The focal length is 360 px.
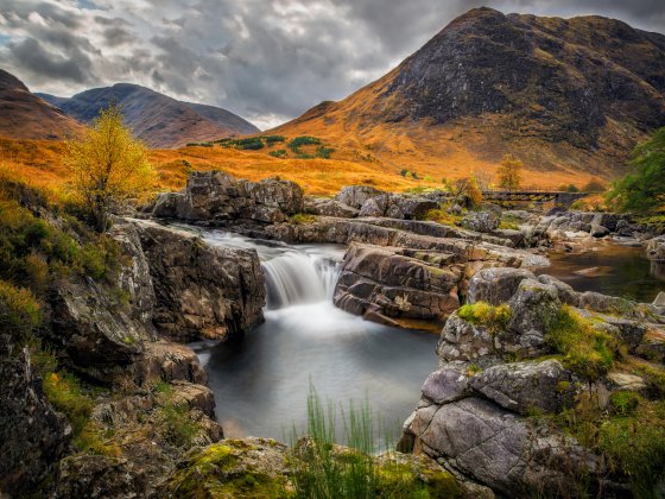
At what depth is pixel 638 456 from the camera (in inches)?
225

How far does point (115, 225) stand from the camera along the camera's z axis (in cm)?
1206

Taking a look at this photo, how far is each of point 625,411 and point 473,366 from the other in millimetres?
2754

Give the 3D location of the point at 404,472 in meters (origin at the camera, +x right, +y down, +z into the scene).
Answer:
(0.82, 2.52, 4.09)

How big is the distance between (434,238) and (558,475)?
766 inches

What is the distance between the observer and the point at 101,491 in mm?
4011

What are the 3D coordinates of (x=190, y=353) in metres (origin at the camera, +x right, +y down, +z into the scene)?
(-4.21, 3.09, 11.04)

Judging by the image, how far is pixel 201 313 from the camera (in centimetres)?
1526

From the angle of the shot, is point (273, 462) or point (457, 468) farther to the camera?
point (457, 468)

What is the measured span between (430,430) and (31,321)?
286 inches

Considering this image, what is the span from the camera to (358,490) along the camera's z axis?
300 centimetres

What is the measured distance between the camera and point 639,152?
4536cm

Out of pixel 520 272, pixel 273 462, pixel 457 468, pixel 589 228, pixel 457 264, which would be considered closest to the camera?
pixel 273 462

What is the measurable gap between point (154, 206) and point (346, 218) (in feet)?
59.3

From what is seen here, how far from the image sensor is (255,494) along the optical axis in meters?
3.48

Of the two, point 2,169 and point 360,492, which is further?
point 2,169

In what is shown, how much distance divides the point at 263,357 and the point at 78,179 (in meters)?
9.15

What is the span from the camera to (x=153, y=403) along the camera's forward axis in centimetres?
778

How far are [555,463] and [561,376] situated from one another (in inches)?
62.8

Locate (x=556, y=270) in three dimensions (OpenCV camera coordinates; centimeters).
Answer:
(1697, 158, 2696)

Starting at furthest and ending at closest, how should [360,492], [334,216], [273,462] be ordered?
[334,216] → [273,462] → [360,492]

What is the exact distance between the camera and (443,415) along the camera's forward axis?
7.59m

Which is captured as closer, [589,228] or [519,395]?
[519,395]
